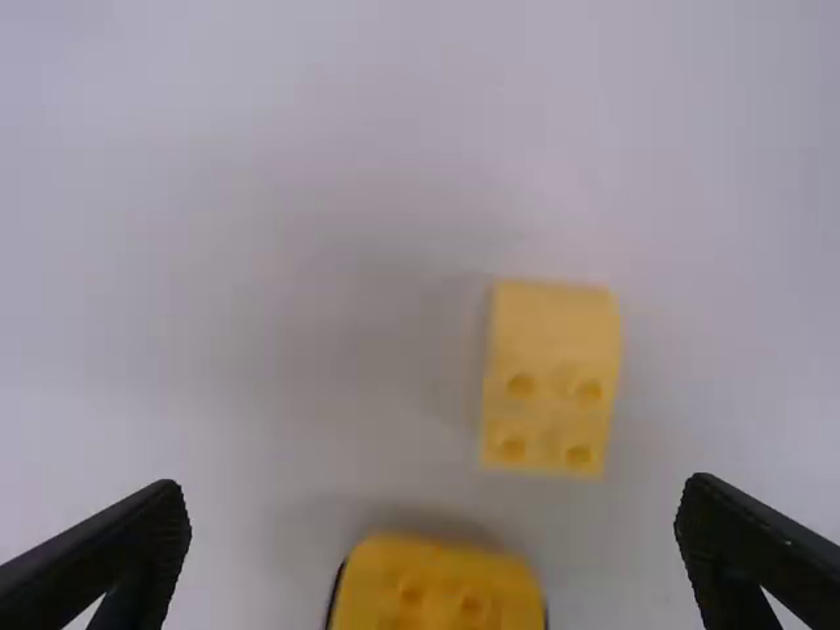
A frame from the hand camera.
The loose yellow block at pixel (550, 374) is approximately 3 cm in width.
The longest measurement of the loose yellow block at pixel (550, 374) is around 5 cm.
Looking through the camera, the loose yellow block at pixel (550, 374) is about 13 cm away.
